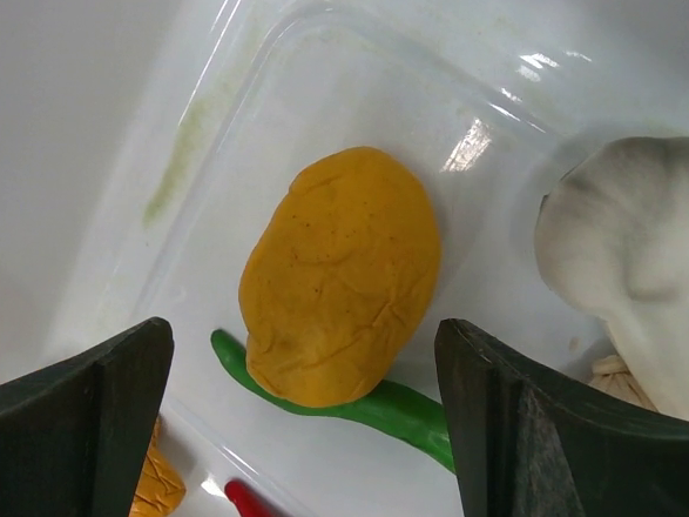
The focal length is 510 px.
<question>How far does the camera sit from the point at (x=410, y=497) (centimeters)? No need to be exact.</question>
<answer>22 cm</answer>
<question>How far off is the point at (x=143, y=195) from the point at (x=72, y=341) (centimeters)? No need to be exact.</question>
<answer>9 cm</answer>
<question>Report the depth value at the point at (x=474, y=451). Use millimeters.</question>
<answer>113 mm</answer>
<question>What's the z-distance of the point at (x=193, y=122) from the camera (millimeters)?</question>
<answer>213 mm</answer>
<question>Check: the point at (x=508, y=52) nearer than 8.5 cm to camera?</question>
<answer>No</answer>
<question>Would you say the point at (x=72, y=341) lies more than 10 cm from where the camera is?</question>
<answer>Yes</answer>
